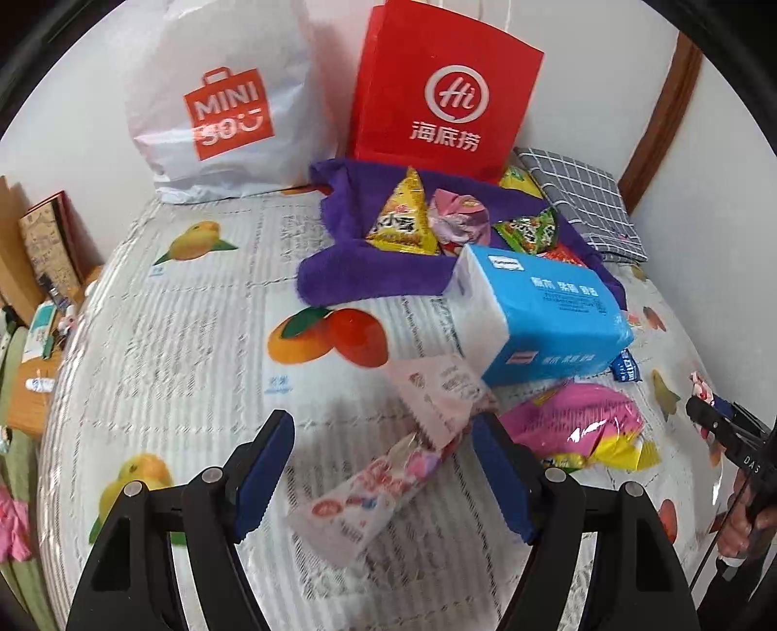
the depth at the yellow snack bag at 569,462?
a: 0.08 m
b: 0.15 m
b: 0.15 m

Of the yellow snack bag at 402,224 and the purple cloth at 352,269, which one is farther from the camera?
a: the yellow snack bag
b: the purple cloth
a: the yellow snack bag

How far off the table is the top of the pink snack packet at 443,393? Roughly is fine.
0.03 m.

